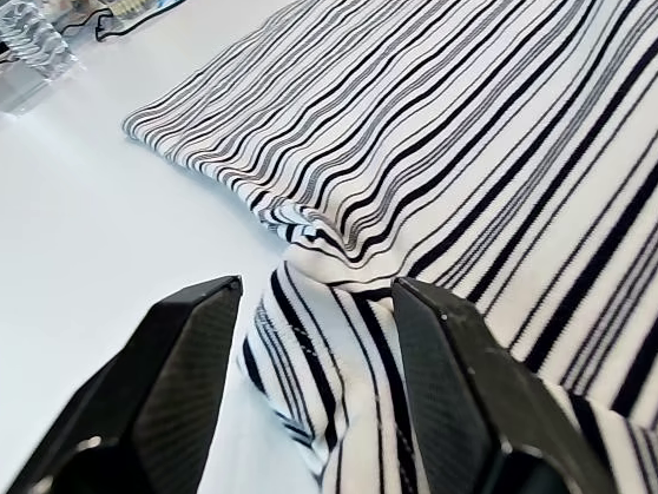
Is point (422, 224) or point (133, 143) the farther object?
point (133, 143)

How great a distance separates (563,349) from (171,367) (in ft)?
0.320

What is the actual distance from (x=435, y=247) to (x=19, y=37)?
644 mm

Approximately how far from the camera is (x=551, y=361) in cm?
9.5

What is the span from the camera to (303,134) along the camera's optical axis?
0.702ft

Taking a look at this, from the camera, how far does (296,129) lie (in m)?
0.221

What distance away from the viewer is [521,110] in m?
0.159

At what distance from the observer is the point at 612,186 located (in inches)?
4.62

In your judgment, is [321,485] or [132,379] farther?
[321,485]

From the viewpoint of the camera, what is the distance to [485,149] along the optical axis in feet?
0.500

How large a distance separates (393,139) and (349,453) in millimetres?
140

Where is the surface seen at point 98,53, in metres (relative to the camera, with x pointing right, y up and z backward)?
(-0.362, 0.303, -0.577)

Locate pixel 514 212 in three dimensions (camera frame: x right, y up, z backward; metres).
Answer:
(0.065, 0.012, -0.127)

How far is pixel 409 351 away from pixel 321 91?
8.00 inches

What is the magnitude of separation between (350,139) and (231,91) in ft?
0.497

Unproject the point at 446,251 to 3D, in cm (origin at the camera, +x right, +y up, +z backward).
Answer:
(4.2, -0.2, -12.7)

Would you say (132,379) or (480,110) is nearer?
(132,379)

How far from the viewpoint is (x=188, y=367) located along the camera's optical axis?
0.214 feet

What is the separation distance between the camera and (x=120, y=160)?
0.950 feet

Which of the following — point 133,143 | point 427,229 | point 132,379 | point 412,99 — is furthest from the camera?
point 133,143

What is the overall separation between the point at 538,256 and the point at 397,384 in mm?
61

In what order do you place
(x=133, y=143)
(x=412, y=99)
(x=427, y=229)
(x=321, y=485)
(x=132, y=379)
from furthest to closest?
1. (x=133, y=143)
2. (x=412, y=99)
3. (x=427, y=229)
4. (x=321, y=485)
5. (x=132, y=379)

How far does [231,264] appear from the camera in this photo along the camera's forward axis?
165 mm
